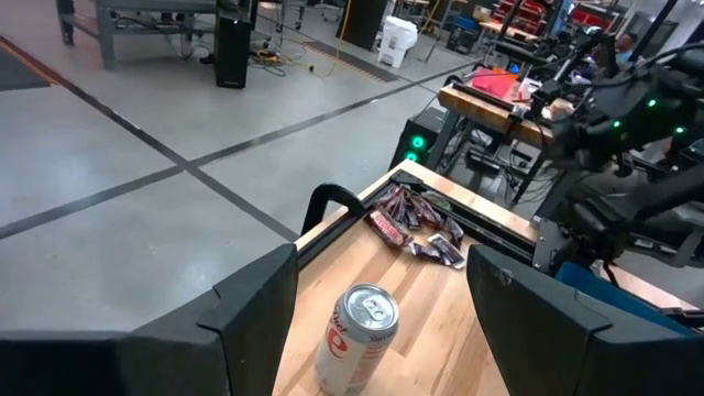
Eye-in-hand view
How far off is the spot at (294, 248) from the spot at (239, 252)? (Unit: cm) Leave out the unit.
167.3
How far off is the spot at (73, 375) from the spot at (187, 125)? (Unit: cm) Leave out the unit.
277.1
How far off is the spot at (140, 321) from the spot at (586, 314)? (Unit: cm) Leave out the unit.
152.3
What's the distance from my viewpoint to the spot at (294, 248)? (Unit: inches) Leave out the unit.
4.1
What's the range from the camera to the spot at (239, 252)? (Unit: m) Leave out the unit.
1.675
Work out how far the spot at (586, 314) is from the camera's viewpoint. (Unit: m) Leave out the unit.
0.065
